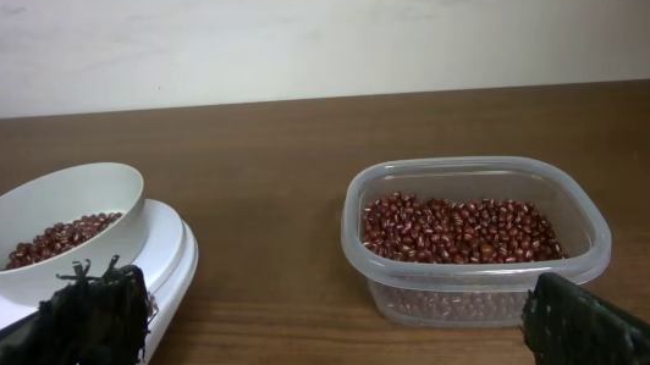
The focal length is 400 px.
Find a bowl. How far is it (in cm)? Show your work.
Location: (439, 296)
Edges: (341, 241), (610, 241)
Span in pixels = 610 - 341 = 269 px
Real span ≈ 15.6 cm
Distance from the camera = focal length * real span / span in pixels = 400 * 15.6 / 269 = 23.2 cm
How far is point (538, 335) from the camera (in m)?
0.090
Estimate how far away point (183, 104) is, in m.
0.652
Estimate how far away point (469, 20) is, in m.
0.561
